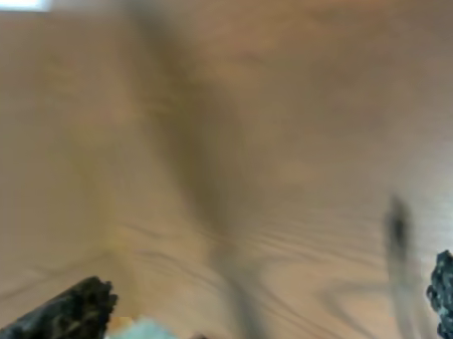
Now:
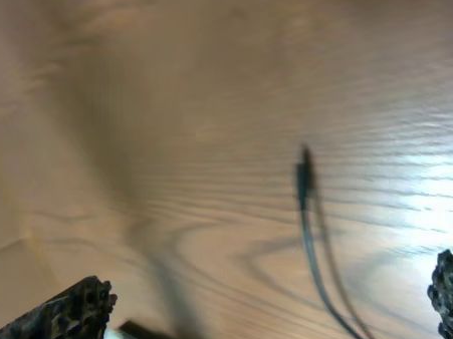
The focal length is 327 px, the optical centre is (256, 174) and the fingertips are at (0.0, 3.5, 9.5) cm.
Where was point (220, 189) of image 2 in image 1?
[307, 227]
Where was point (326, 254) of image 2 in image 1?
[416, 303]
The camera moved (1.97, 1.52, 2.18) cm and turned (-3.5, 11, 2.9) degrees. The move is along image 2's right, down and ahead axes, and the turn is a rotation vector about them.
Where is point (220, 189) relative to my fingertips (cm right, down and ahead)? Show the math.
In image 1: (307, 227)
Lens distortion: small
Without the rotation = (307, 227) rotated by (3.5, -11, -2.9) degrees = (246, 205)
Disparity in x = 246 - 220 = 26 px
Pixels from centre = 246 - 256 = -10 px
Depth = (focal length * move right - pixels from centre * move ahead) / disparity = (327 * 1.97 - (-10) * 2.18) / 26 = (644.19 - (-21.8)) / 26 = 665.99 / 26 = 25.6 cm
Right of the camera = (x - centre x) * depth / focal length = (220 - 256) * 25.6 / 327 = -2.8 cm
Down from the camera = (y - centre y) * depth / focal length = (189 - 174) * 25.6 / 327 = 1.2 cm
From the fingertips = (right, down, depth) - fingertips = (-2.8, 1.2, 25.6) - (0.0, 3.5, 9.5) = (-2.8, -2.3, 16.1) cm
Between the fingers? no
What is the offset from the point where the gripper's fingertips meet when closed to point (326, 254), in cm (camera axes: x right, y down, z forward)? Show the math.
In image 1: (416, 303)
Lens distortion: small
Without the rotation = (416, 303) rotated by (3.5, -11, -2.9) degrees = (347, 266)
Disparity in x = 347 - 326 = 21 px
Pixels from centre = 347 - 256 = 91 px
Depth = (focal length * move right - pixels from centre * move ahead) / disparity = (327 * 1.97 - 91 * 2.18) / 21 = (644.19 - 198.38) / 21 = 445.81 / 21 = 21.2 cm
Right of the camera = (x - centre x) * depth / focal length = (326 - 256) * 21.2 / 327 = 4.5 cm
Down from the camera = (y - centre y) * depth / focal length = (254 - 174) * 21.2 / 327 = 5.2 cm
From the fingertips = (right, down, depth) - fingertips = (4.5, 5.2, 21.2) - (0.0, 3.5, 9.5) = (4.5, 1.7, 11.7) cm
Between the fingers? no
